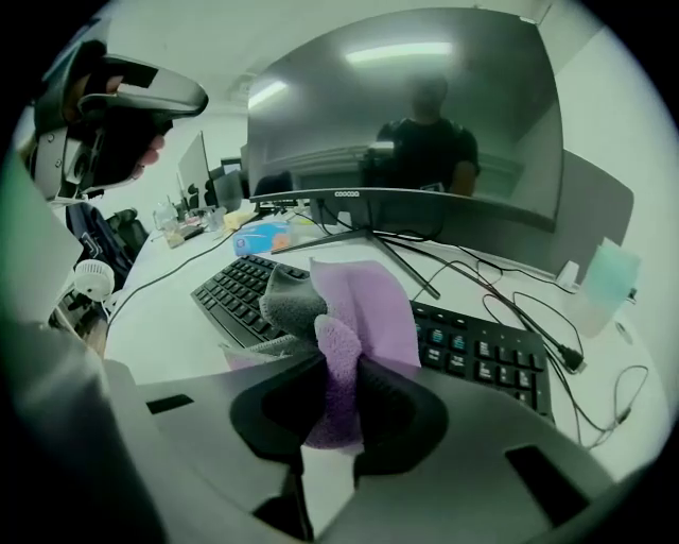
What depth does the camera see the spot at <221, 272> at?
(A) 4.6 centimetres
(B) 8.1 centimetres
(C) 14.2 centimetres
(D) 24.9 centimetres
(D) 24.9 centimetres
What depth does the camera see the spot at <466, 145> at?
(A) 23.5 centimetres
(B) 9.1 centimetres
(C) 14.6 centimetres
(C) 14.6 centimetres
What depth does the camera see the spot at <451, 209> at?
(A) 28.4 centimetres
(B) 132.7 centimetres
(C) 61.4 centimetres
(A) 28.4 centimetres
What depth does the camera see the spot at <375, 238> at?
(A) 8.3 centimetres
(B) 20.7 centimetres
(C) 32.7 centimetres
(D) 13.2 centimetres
(C) 32.7 centimetres
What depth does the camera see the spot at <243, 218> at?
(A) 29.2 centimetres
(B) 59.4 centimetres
(B) 59.4 centimetres
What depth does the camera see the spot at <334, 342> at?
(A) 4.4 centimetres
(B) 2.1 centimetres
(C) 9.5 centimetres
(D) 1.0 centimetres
(C) 9.5 centimetres
